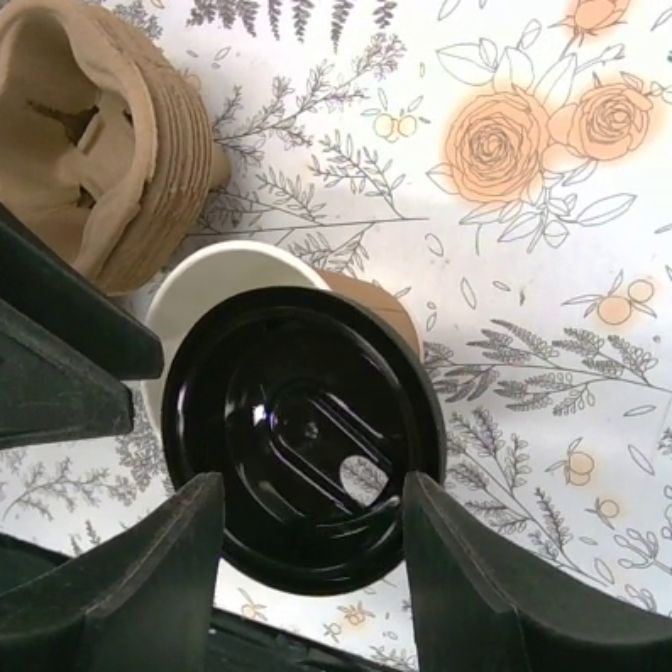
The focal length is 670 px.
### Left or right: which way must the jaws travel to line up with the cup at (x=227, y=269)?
Going by the photo, left.

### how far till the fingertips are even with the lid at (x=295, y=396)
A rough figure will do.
Around 5 cm to go.

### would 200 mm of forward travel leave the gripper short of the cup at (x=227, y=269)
no

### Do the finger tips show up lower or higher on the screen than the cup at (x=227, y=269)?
The finger tips are lower in the image.

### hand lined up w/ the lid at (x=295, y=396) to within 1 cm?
no

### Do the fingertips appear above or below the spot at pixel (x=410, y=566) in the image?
In the image, the fingertips are above the spot at pixel (x=410, y=566).

